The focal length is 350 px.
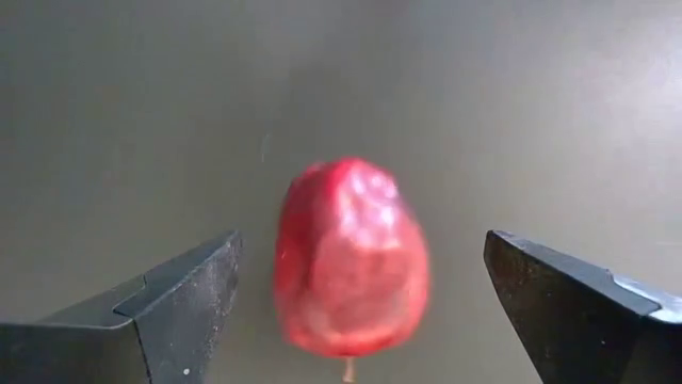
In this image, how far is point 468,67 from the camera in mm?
221

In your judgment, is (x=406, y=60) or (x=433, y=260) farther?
(x=406, y=60)

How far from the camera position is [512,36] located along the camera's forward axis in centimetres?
22.9

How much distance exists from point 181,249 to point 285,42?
13.9cm

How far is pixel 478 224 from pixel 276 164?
0.396 feet

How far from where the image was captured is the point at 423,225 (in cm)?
19.6

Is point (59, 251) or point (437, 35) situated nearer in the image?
point (59, 251)

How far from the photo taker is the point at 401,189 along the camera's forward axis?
7.87 inches

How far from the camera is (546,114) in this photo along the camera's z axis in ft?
0.71

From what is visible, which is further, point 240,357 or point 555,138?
point 555,138

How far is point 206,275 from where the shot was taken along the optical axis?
0.274 feet

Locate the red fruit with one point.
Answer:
[350,259]

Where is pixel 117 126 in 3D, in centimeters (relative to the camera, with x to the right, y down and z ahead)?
(-12.8, -3.8, 19.9)

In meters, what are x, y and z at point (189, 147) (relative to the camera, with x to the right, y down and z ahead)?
(-0.086, -0.026, 0.198)

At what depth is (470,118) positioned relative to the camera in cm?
21.3

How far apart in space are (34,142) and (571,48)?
1.104ft

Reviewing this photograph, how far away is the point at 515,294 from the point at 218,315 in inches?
3.11

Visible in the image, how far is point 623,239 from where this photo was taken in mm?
200
